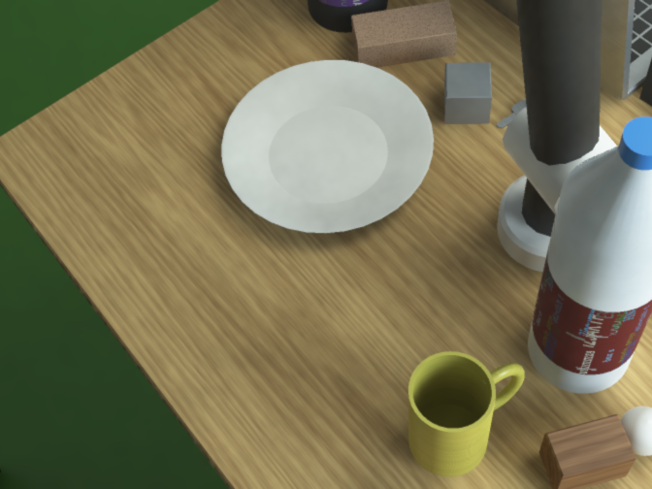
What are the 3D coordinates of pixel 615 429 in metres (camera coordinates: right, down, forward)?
(0.229, 0.146, 0.832)

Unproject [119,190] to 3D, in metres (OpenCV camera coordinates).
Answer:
(-0.207, -0.054, 1.042)

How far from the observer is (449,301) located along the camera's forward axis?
953 mm

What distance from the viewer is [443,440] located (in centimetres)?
79.7

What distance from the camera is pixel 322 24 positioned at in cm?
112.8

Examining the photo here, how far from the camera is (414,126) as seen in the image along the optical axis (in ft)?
3.395

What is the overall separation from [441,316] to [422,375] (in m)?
0.130

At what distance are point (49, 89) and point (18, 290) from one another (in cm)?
45.4

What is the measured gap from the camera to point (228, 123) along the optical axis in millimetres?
1046

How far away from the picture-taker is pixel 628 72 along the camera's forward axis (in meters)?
1.006

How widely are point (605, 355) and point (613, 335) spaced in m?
0.037

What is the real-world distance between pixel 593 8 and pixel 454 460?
36.8cm

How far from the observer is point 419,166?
1.007m

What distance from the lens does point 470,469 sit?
867mm

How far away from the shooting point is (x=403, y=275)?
38.21 inches

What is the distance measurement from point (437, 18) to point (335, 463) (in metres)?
0.473

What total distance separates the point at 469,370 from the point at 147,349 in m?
0.302

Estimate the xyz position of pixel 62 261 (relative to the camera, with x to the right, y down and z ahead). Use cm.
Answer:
(-25.5, 1.6, 100.4)
